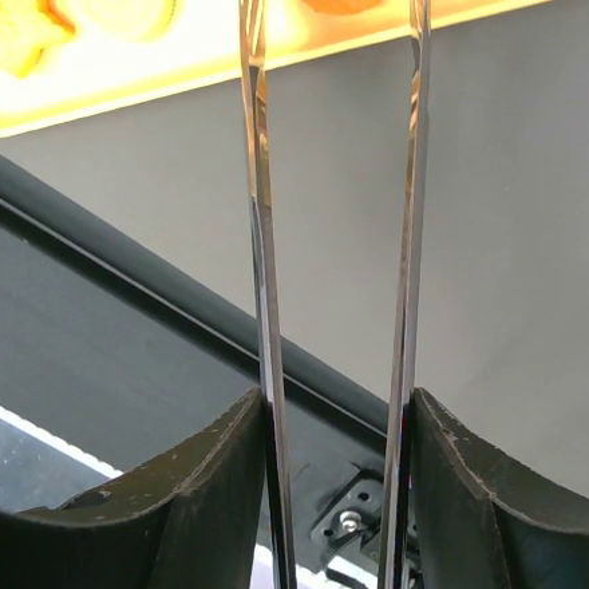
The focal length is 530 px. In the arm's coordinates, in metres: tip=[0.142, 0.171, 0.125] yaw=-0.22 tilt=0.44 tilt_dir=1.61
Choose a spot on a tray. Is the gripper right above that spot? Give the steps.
Tray: at (93, 74)
Going straight down, the gripper lands at: (369, 262)
Error right in the image ≈ -0.123 m
Error up in the image ≈ 0.082 m
Image right, in the arm's axes = (cos(yaw), sin(yaw)) = (cos(-0.22), sin(-0.22)) = (0.976, -0.218)
Image up, in the arm's axes = (-sin(yaw), cos(yaw)) = (0.218, 0.976)
Move = error right × image right + error up × image up = -0.123 × (0.976, -0.218) + 0.082 × (0.218, 0.976) = (-0.102, 0.107) m
New position = tip + move = (0.142, 0.171) + (-0.102, 0.107) = (0.040, 0.278) m
Distance to move = √((-0.102)² + 0.107²) = 0.148 m
Lined up (within 0.02 m)? 0.148 ≥ 0.02, so no
